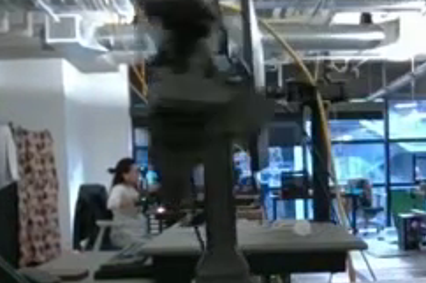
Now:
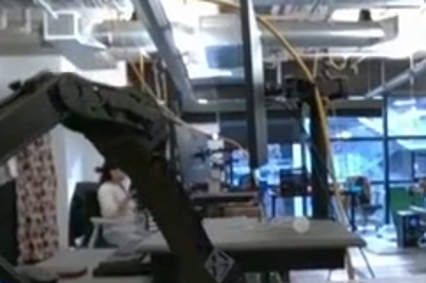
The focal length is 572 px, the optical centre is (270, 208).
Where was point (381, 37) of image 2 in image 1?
[382, 40]
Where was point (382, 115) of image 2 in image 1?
[384, 117]
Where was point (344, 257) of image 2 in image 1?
[345, 260]
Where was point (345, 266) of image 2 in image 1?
[347, 269]
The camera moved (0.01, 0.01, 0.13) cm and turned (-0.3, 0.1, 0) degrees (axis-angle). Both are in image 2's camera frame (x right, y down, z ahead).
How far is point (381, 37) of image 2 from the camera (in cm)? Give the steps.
Same point in image 1: (382, 40)
Lens distortion: small
Corrected for the turn = (382, 40) rotated by (0.3, -0.1, 0) degrees = (381, 37)
Parallax in x = 381 - 381 = 0 px, too small to triangulate
Depth: about 539.1 cm
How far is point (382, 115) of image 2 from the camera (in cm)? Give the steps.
Same point in image 1: (384, 117)
Lens distortion: small
Corrected for the turn = (384, 117) rotated by (0.3, -0.1, 0) degrees = (383, 114)
Parallax in x = 383 - 382 = 1 px, too small to triangulate
Depth: about 568.6 cm
